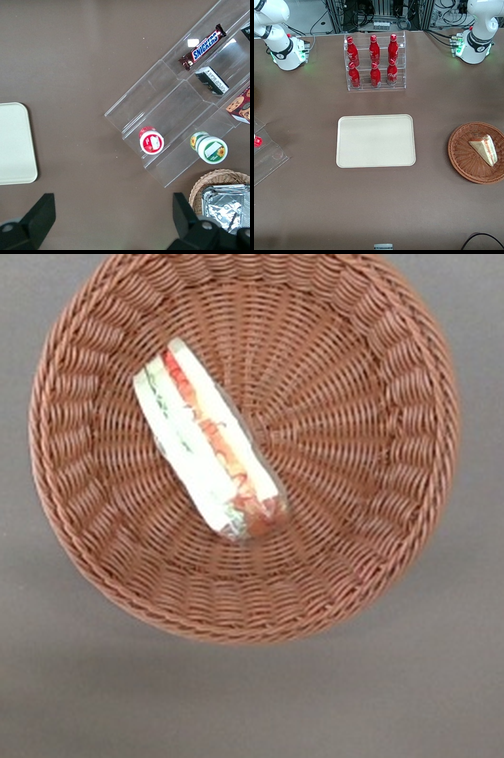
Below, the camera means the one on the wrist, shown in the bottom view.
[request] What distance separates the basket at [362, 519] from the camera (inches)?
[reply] 22.0 inches
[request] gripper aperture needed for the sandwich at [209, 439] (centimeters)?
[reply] 5.3 centimeters
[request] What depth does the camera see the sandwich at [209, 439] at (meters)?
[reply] 0.463 meters
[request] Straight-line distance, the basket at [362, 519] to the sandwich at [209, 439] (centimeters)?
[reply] 15.4 centimeters
